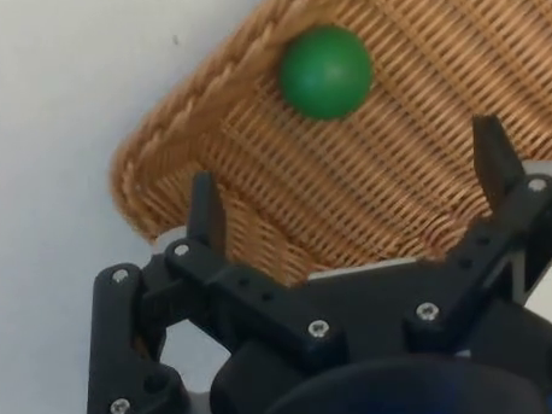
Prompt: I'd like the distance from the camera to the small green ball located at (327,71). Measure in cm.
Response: 33.0 centimeters.

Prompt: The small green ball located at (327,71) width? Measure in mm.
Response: 44 millimeters.

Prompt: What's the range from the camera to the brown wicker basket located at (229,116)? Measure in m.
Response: 0.389 meters.

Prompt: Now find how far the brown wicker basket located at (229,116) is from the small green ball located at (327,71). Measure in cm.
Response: 7.6 centimeters.

